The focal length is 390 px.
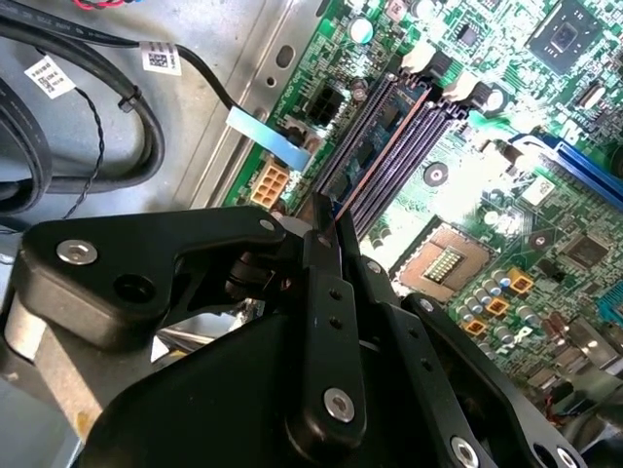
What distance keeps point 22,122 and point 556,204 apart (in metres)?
0.239

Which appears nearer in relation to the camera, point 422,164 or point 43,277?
point 43,277

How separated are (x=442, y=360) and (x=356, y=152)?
0.315 feet

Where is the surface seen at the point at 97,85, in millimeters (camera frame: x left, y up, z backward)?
(92, 64, -164)

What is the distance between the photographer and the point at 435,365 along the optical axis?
84 millimetres

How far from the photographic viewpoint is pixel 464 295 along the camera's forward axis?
0.222 meters

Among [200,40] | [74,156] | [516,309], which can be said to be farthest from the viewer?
[516,309]

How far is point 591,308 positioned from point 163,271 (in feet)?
0.853

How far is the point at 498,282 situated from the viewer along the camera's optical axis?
21.1 cm

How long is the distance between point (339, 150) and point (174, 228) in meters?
0.094

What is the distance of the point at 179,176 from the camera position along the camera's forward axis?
0.619 feet

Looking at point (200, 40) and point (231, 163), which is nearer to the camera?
point (200, 40)

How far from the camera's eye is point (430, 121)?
0.531ft

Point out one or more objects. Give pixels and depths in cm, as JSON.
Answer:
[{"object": "ram", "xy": [366, 153], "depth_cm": 16.8}]

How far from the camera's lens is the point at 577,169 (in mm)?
174

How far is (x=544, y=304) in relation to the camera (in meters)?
0.231

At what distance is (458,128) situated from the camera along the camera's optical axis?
0.171 m

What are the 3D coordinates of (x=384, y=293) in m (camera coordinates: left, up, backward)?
(-0.021, -0.018, -0.112)
